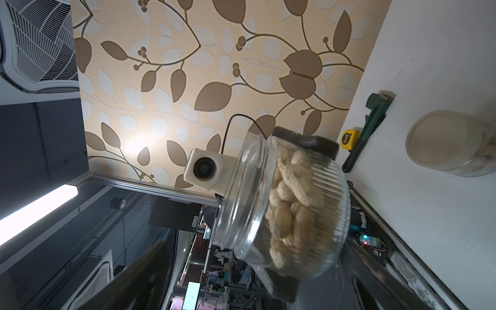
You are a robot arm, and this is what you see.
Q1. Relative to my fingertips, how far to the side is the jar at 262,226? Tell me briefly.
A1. Close to 0.5 cm to the right.

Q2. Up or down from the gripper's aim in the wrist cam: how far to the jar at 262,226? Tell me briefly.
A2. Moving 1.6 cm up aligns it.

